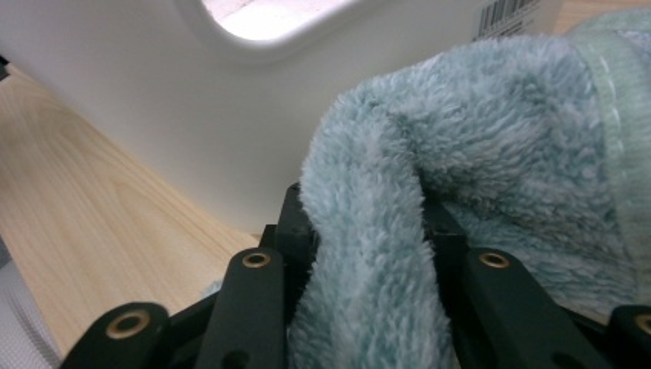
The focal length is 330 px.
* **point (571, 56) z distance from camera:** 0.08 m.
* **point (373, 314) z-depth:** 0.06 m.
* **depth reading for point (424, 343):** 0.06 m.
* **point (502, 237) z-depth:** 0.09 m.
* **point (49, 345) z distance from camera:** 0.21 m.
